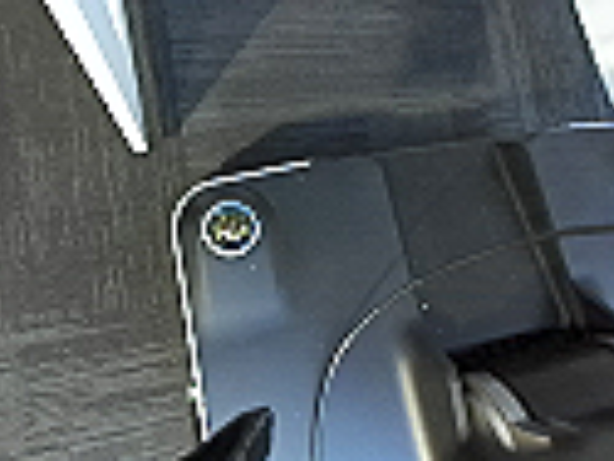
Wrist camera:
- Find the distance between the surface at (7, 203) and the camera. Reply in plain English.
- The range from the camera to the surface at (7, 203) is 62.6 centimetres.
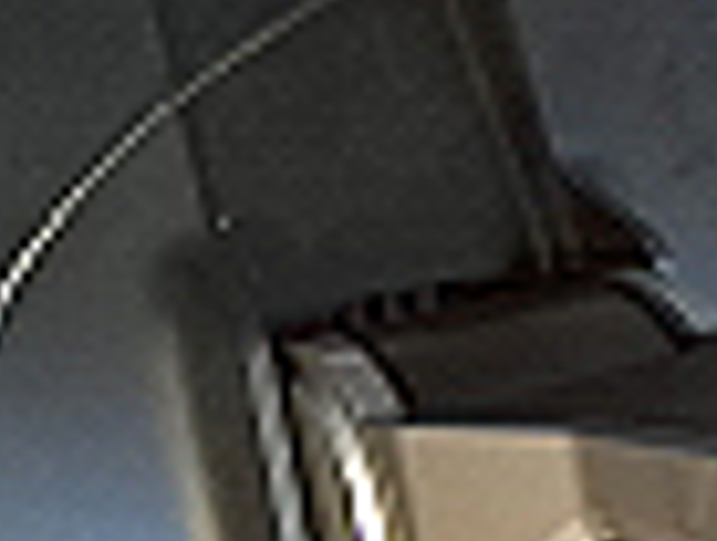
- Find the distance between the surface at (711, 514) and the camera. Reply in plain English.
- The range from the camera to the surface at (711, 514) is 22.9 centimetres.
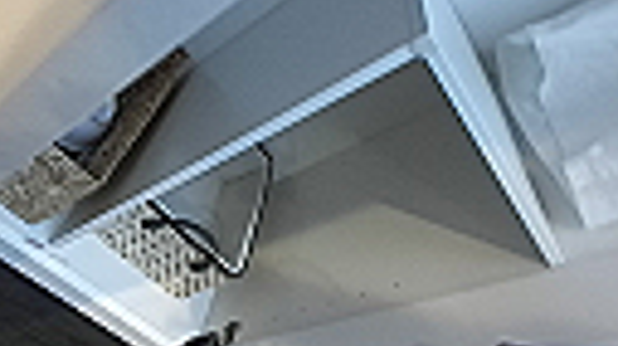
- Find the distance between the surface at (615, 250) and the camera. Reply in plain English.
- The range from the camera to the surface at (615, 250) is 59.7 centimetres.
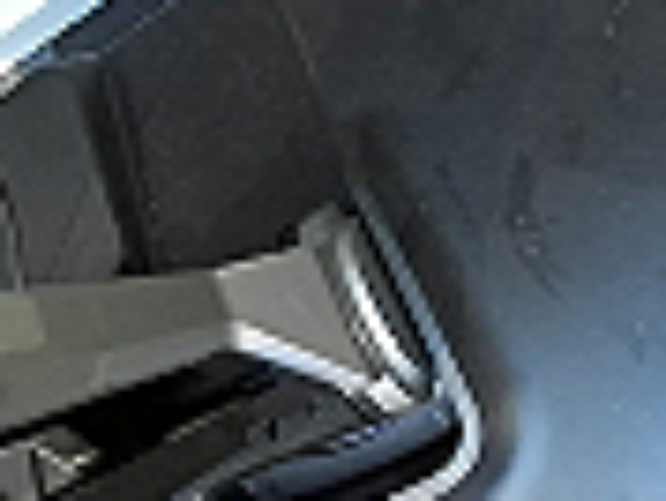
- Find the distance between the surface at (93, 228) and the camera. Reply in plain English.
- The range from the camera to the surface at (93, 228) is 51.2 centimetres.
